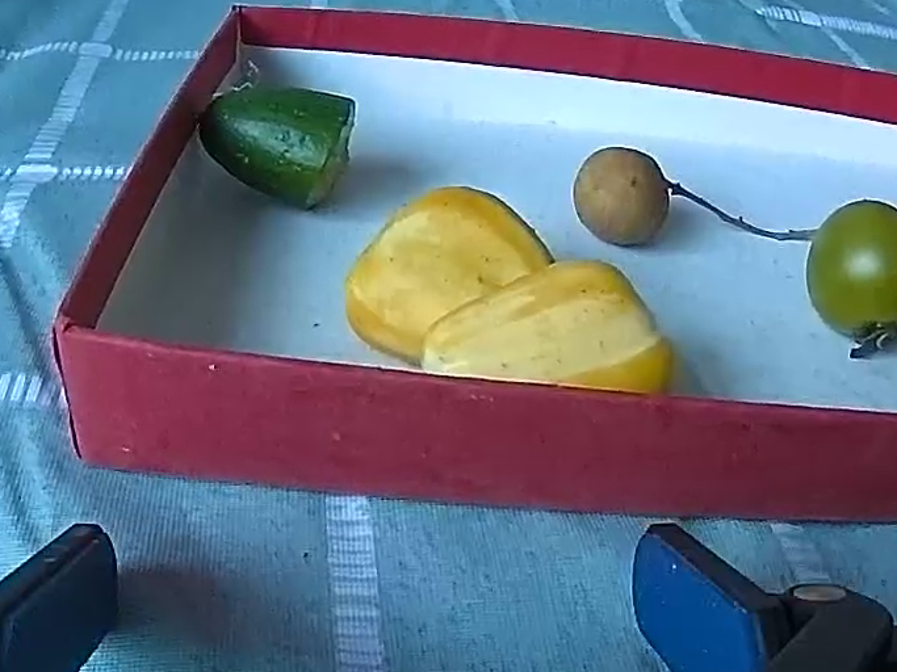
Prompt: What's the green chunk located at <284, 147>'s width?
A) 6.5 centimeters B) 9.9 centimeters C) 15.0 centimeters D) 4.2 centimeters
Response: D)

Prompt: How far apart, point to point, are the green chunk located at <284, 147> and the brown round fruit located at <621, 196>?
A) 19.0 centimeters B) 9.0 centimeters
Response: B)

